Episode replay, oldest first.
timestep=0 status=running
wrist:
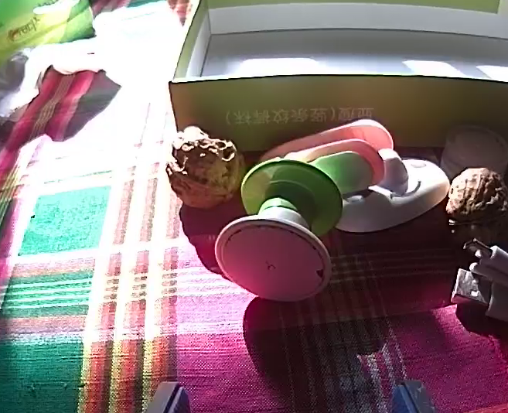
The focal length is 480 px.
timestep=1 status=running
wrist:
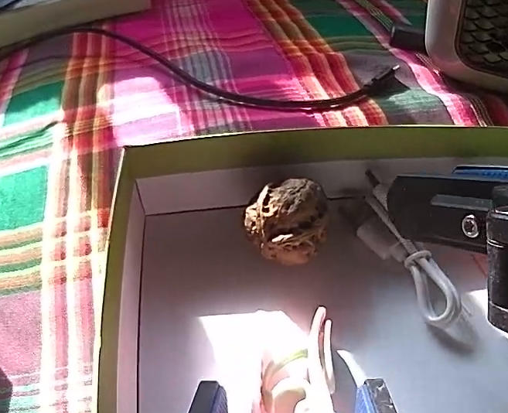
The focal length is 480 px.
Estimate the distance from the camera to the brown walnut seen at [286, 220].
around 147 mm
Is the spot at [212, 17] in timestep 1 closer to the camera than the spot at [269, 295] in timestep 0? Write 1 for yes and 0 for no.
0
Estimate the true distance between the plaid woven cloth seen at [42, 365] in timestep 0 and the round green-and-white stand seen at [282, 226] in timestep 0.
around 86 mm
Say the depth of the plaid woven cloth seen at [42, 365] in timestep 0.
around 133 mm
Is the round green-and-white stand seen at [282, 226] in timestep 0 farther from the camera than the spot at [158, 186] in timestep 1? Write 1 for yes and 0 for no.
0
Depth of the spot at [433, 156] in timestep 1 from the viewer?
around 173 mm
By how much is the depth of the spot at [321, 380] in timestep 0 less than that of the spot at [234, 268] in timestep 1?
40 mm
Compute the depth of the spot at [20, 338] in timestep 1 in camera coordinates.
around 147 mm
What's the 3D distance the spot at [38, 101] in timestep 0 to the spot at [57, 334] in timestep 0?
around 178 mm
